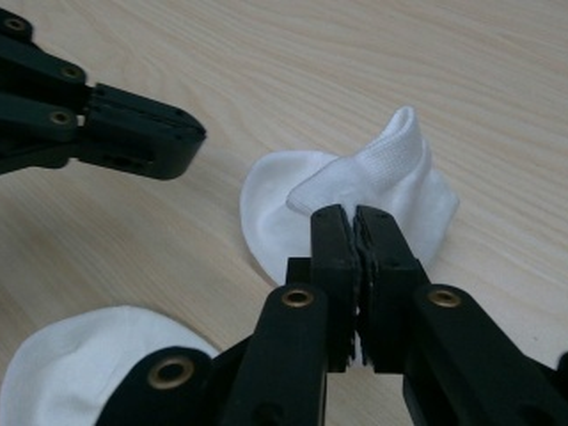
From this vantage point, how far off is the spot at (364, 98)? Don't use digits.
twenty-four centimetres
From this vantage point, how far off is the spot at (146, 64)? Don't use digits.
twenty-eight centimetres
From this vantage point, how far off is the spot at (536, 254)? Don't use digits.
eighteen centimetres
